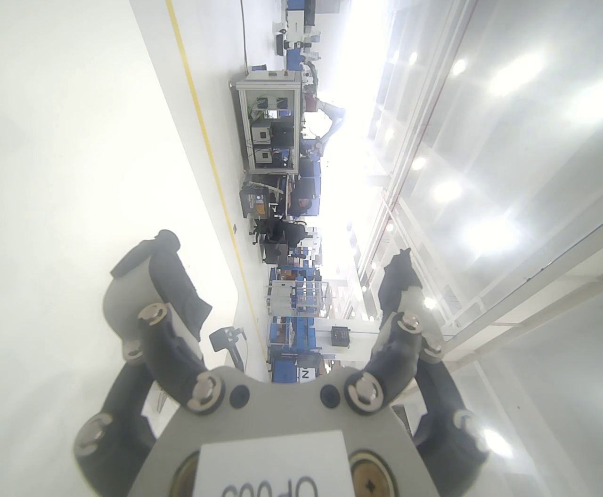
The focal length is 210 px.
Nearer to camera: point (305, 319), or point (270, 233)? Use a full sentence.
Of point (305, 319) and point (270, 233), nearest the camera position is point (270, 233).
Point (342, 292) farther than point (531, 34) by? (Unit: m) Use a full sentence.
The extra depth of point (342, 292) over point (531, 34) is 4.41 m.
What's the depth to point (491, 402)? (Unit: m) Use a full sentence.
Point (491, 402) lies at roughly 4.23 m from the camera.
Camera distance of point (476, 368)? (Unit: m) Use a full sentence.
The camera sees point (476, 368) at a depth of 4.70 m.
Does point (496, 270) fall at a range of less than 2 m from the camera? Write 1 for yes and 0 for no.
0
